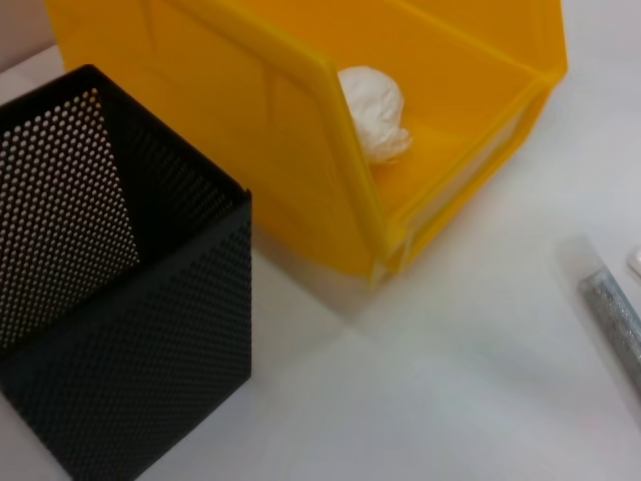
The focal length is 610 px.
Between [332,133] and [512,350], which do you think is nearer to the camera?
[332,133]

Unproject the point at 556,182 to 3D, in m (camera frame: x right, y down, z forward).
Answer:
(0.127, -0.032, 0.322)

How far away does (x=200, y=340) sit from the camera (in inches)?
7.26

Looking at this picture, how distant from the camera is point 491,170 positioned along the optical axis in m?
0.27

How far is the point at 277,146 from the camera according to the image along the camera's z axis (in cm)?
22.3

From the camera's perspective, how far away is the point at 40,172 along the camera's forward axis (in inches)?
7.52

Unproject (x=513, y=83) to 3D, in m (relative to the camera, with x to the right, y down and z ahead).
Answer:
(0.092, -0.074, 0.285)

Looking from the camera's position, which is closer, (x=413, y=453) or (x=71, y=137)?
(x=71, y=137)

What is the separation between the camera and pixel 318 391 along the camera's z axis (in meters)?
0.24

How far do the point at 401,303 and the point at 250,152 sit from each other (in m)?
0.09

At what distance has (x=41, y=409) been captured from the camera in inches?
5.65

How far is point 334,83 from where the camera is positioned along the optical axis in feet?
0.59

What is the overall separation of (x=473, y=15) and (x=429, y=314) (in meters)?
0.14

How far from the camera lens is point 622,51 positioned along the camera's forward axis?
396 mm

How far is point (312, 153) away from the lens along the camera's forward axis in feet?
0.69

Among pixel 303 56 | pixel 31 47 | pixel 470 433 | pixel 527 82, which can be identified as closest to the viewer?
pixel 303 56

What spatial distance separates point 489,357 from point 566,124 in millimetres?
163

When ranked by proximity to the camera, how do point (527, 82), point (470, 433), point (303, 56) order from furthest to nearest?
point (527, 82)
point (470, 433)
point (303, 56)

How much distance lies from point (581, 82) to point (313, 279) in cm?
22.1

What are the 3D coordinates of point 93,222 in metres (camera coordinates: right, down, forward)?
(-0.079, -0.007, 0.221)

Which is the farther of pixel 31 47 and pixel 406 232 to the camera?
pixel 31 47

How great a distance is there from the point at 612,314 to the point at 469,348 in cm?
6.3

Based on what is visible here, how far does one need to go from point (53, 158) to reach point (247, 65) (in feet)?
0.23
